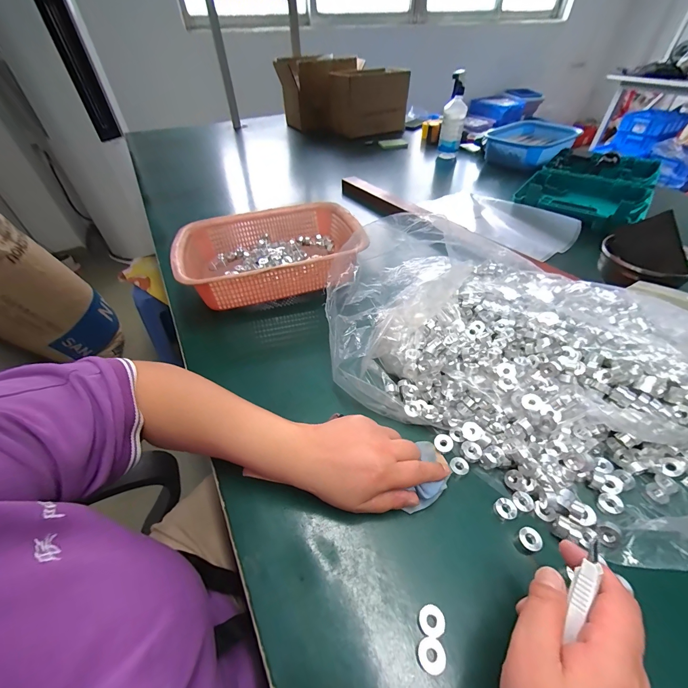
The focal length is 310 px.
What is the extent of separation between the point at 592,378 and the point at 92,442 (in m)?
0.478

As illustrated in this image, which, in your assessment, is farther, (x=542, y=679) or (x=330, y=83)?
(x=330, y=83)

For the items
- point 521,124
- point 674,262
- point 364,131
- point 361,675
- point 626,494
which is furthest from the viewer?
point 364,131

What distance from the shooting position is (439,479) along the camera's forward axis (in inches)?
11.62

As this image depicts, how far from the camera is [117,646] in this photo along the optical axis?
189 mm

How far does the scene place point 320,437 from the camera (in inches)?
11.11

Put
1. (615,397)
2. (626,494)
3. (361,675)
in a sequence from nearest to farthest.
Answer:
1. (361,675)
2. (626,494)
3. (615,397)

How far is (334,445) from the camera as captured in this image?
0.905ft

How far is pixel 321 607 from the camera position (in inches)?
9.57

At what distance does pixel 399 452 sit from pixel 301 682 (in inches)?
6.64

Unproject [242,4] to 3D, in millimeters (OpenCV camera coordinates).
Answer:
(-533, -1775, 1646)

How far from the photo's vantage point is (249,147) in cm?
120.1

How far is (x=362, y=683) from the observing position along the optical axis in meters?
0.215

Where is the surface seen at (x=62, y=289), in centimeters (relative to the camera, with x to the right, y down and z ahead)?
(-116.3, -22.5, 130.3)

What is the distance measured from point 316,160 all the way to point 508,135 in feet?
2.117

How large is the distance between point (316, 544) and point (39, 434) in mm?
222

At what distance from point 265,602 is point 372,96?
1411mm

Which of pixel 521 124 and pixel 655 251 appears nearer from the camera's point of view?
pixel 655 251

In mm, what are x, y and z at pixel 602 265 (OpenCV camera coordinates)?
(425, -129, 518)

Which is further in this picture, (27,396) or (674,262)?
(674,262)

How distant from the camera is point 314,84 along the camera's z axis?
3.648 feet

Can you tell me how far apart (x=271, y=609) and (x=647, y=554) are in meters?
0.303

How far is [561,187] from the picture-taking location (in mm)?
782
